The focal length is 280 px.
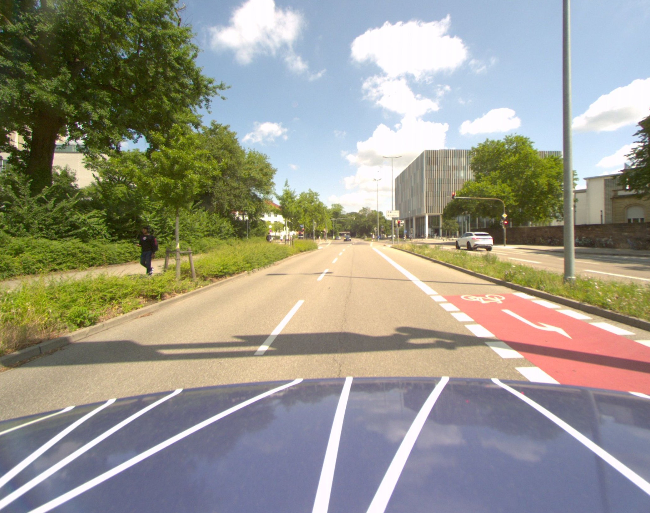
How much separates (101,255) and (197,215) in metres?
11.9

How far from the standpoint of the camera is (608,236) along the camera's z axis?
23.9 m

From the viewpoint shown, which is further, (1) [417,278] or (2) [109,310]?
(1) [417,278]

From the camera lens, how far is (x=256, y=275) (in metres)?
12.4

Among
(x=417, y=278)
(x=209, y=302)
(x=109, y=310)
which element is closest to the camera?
(x=109, y=310)

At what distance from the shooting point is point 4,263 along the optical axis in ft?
31.9

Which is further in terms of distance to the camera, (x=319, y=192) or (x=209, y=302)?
(x=319, y=192)

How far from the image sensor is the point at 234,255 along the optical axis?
12.5 metres

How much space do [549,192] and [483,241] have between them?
23722 millimetres

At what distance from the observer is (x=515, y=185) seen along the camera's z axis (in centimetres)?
3400

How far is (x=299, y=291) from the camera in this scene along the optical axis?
853cm

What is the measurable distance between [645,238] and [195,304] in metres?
32.5

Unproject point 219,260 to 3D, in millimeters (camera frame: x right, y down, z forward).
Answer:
(-3842, 120, 10913)

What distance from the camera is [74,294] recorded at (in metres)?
5.94

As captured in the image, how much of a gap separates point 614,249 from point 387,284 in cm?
2711

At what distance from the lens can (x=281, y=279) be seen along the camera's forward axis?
11076 mm

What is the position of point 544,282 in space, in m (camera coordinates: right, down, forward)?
(5.98, 0.72, 7.27)

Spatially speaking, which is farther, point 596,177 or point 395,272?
point 596,177

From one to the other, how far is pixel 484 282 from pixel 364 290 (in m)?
3.69

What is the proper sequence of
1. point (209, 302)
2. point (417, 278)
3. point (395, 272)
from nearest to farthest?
1. point (209, 302)
2. point (417, 278)
3. point (395, 272)

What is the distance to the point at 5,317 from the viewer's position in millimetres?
4984

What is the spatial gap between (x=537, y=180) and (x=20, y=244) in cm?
4391

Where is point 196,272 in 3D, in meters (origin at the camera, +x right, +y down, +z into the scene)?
(-4.08, 0.50, 9.65)
